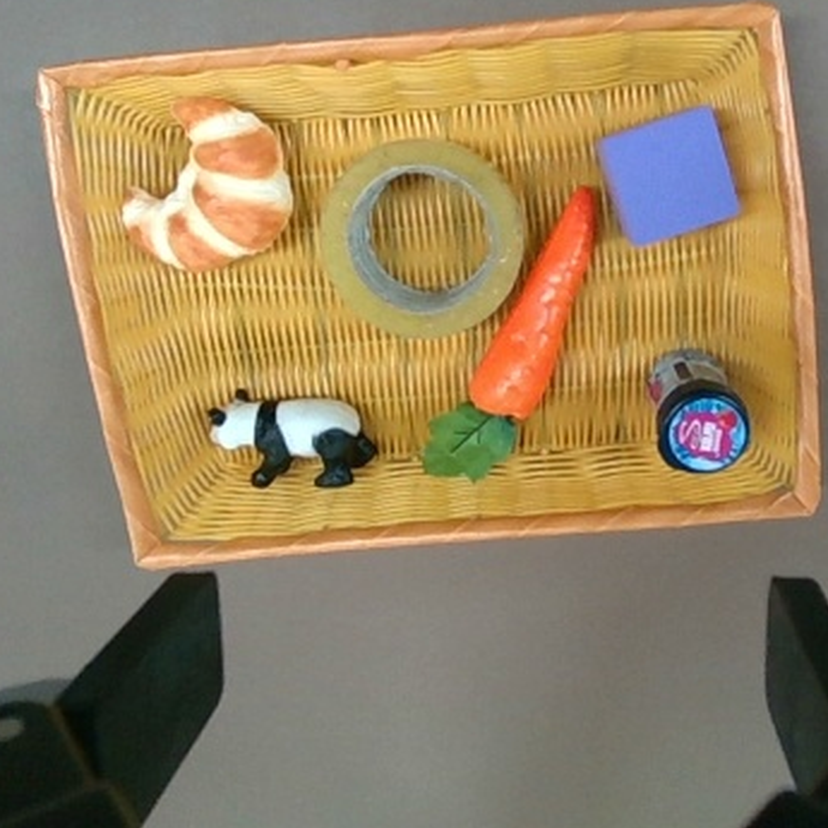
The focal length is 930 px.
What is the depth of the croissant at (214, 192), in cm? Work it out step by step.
Real size ≈ 9.6 cm
Opposite edges: (177, 268), (254, 115)
Size in pixels = sqrt((254 - 177)^2 + (268 - 115)^2) = 171 px
Depth = focal length * real size / size in pixels = 930 * 9.6 / 171 = 52.2 cm
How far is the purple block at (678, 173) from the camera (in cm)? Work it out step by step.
Real size ≈ 6.3 cm
Opposite edges: (610, 194), (725, 160)
Size in pixels = sqrt((725 - 610)^2 + (194 - 160)^2) = 120 px
Depth = focal length * real size / size in pixels = 930 * 6.3 / 120 = 48.8 cm
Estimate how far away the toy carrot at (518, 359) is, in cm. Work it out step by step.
Real size ≈ 15.8 cm
Opposite edges: (448, 473), (594, 239)
Size in pixels = sqrt((594 - 448)^2 + (473 - 239)^2) = 276 px
Depth = focal length * real size / size in pixels = 930 * 15.8 / 276 = 53.2 cm
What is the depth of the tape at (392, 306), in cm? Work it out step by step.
Real size ≈ 11.0 cm
Opposite edges: (322, 237), (524, 237)
Size in pixels = 524 - 322 = 202 px
Depth = focal length * real size / size in pixels = 930 * 11.0 / 202 = 50.6 cm
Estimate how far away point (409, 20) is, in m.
0.544
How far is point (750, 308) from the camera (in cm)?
54.3
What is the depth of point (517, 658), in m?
0.607
